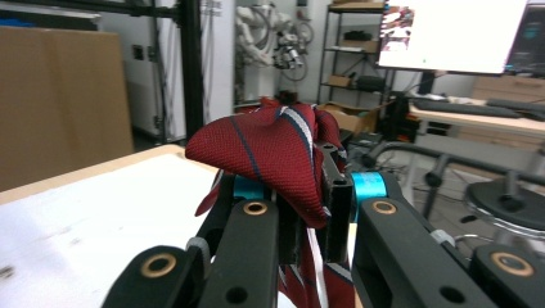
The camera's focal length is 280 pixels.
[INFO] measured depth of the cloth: 0.3 ft
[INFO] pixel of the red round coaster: not visible
